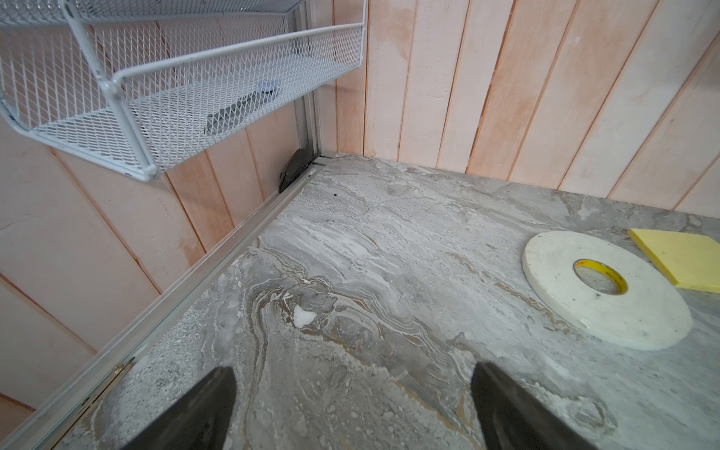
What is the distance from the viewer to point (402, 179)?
1.297ft

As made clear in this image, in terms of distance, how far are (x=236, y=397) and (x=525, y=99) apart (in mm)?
445

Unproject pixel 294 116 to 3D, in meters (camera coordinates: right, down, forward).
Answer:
(-0.103, -0.184, 0.437)

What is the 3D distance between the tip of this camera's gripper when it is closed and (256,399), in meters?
0.122

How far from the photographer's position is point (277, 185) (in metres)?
0.440

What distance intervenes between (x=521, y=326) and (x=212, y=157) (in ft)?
1.227

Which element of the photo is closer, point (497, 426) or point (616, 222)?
point (497, 426)

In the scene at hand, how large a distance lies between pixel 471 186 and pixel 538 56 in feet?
0.533

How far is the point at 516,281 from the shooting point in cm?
24.8

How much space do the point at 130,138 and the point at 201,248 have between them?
9.77 inches

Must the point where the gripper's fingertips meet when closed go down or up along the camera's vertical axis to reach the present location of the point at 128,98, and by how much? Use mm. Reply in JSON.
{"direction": "up", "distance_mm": 106}

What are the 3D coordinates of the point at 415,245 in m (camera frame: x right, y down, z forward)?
(0.070, 0.017, 0.286)

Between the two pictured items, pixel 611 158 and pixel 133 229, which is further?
pixel 611 158

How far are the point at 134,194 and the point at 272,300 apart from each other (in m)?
0.169

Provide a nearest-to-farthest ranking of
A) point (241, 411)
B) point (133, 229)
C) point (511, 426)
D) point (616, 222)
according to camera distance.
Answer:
point (511, 426) → point (241, 411) → point (133, 229) → point (616, 222)

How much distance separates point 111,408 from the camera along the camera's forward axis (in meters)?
0.172

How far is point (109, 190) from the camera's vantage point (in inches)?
8.97

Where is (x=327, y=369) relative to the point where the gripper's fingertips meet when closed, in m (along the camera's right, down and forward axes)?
(-0.020, 0.048, 0.095)

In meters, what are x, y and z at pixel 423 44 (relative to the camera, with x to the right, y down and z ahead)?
(0.096, -0.238, 0.345)

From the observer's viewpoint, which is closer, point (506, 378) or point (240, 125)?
point (506, 378)

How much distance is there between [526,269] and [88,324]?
426 millimetres

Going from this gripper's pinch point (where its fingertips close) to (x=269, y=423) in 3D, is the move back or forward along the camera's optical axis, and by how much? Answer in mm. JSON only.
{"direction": "forward", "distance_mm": 71}

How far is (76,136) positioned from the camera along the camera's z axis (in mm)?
162

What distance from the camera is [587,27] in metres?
0.283

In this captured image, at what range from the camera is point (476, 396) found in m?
0.094

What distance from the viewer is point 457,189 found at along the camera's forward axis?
37.1cm

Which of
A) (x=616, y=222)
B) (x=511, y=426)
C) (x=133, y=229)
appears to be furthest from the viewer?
(x=616, y=222)
